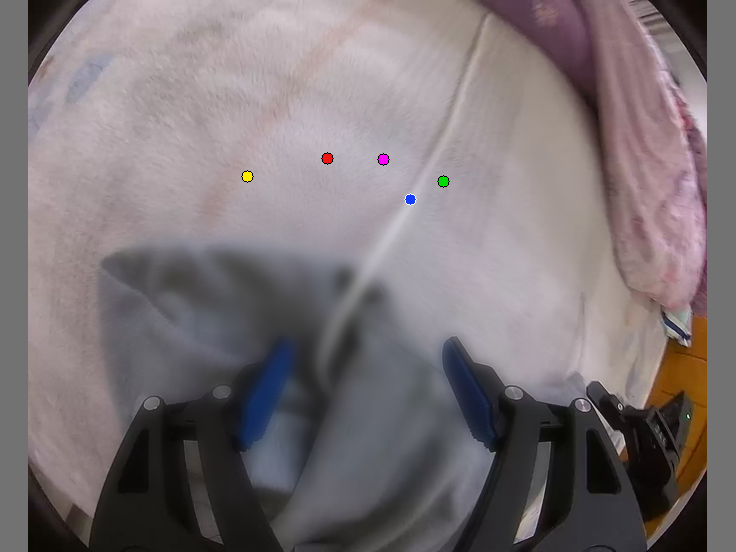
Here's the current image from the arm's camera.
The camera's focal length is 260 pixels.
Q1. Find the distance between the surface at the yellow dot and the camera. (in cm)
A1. 12.9 cm

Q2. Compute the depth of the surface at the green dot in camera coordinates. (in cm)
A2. 15.9 cm

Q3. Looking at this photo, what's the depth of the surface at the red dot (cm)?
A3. 14.0 cm

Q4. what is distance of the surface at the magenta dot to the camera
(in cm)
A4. 14.7 cm

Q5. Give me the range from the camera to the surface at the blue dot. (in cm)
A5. 15.5 cm

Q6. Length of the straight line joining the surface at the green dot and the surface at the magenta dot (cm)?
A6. 4.3 cm

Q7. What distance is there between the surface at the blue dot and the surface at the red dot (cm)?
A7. 5.6 cm

